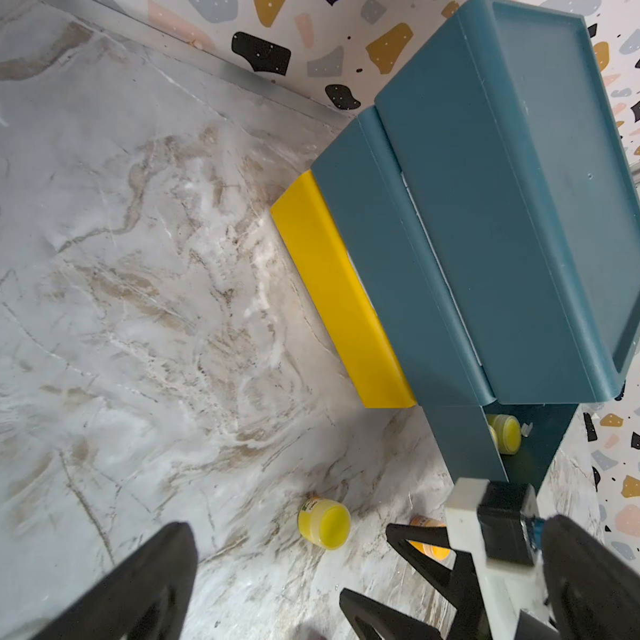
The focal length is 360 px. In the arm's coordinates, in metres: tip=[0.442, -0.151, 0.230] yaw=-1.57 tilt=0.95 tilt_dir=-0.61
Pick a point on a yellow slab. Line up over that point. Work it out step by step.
Yellow slab: at (304, 221)
Where the gripper would land: (180, 476)
Gap right in the image ≈ 0.057 m
Gap up in the image ≈ 0.185 m
Image right, in the arm's axes = (cos(yaw), sin(yaw)) = (cos(-1.57), sin(-1.57)) = (0.001, -1.000)
Image up, in the arm's axes = (-sin(yaw), cos(yaw)) = (1.000, 0.001)
Move = gap right * image right + gap up * image up = 0.057 * (0.001, -1.000) + 0.185 * (1.000, 0.001) = (0.185, -0.057) m
Goal = tip + move = (0.442, -0.151) + (0.185, -0.057) = (0.627, -0.208) m
Distance to move = sqrt(0.185^2 + (-0.057)^2) = 0.194 m
Lined up already (within 0.02 m)? 0.194 >= 0.02, so no
